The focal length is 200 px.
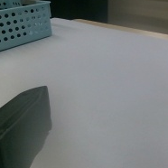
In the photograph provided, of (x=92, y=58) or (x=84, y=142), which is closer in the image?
(x=84, y=142)

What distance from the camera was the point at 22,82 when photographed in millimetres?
340

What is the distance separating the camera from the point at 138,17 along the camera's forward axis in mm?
1590

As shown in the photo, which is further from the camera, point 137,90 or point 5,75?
point 5,75

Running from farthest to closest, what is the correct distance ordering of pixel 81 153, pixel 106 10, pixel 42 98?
1. pixel 106 10
2. pixel 81 153
3. pixel 42 98

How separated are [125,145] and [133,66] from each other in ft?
0.59

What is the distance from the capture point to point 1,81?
350 mm

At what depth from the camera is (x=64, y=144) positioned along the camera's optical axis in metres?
0.21

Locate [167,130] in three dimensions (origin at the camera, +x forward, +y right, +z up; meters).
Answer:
(0.203, 0.091, -0.051)

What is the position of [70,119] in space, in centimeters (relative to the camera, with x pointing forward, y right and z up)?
(24.4, -1.4, -4.3)

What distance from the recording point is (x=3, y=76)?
36.6 centimetres

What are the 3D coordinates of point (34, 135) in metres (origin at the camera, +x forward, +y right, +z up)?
(0.082, -0.018, -0.020)

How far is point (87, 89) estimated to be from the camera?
0.967 ft

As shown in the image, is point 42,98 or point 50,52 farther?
point 50,52

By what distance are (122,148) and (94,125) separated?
47 mm

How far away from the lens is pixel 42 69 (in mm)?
375

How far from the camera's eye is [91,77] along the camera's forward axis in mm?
327

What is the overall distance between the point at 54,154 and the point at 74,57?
238 mm

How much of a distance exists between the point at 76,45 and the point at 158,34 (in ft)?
0.80

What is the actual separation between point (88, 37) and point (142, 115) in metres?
0.32

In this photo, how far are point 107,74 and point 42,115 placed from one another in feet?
0.82

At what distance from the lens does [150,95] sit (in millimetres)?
261

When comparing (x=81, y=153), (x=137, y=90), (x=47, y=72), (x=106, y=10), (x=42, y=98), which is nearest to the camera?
(x=42, y=98)
